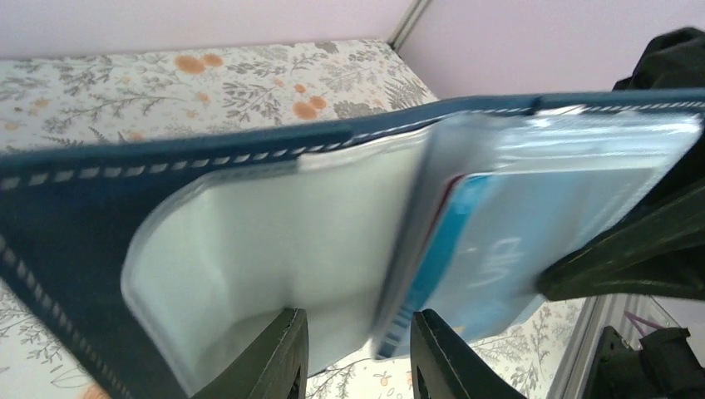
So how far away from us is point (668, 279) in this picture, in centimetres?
Estimated at 12.2 centimetres.
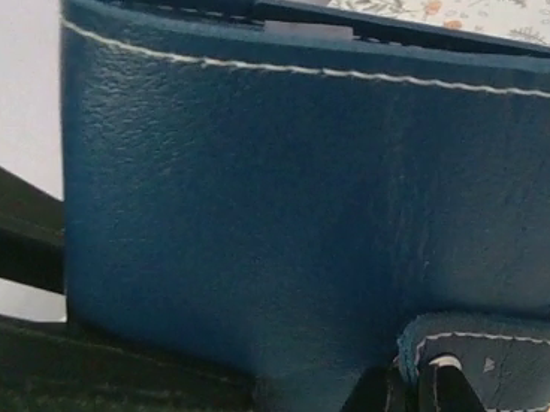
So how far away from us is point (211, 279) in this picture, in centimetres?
Estimated at 8.5 centimetres.
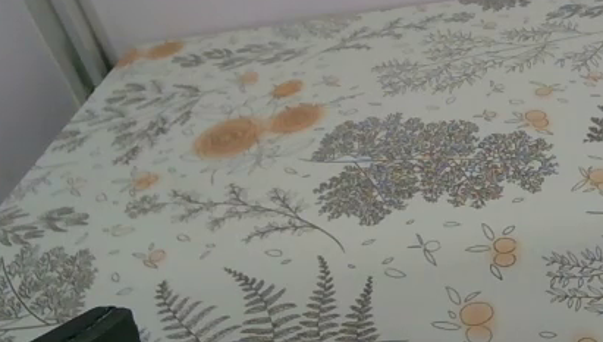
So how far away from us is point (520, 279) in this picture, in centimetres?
Estimated at 24.6 centimetres.
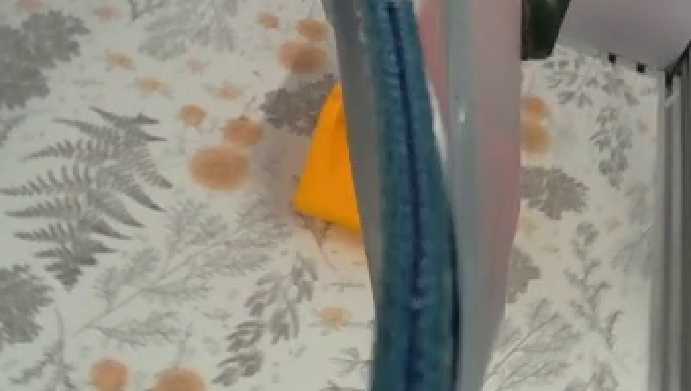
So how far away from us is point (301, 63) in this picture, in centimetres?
Estimated at 69.8 centimetres.
